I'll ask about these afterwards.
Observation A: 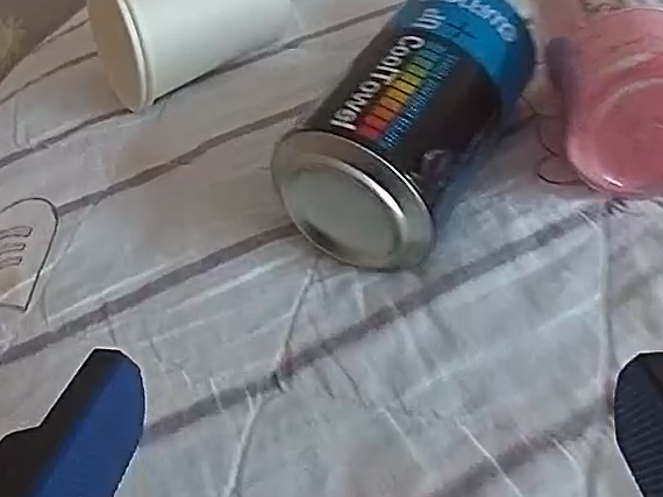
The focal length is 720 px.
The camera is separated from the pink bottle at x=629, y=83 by 236 mm.
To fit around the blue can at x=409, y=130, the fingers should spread 54 mm.
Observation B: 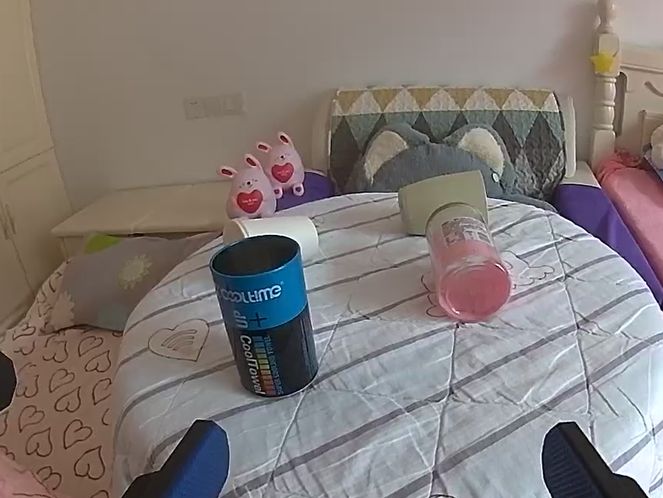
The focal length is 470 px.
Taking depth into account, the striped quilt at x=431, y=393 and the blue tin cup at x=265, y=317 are 135 mm apart.
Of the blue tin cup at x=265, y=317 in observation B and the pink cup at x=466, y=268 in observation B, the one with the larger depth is the pink cup.
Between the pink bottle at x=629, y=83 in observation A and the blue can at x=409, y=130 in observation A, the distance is 79 mm.
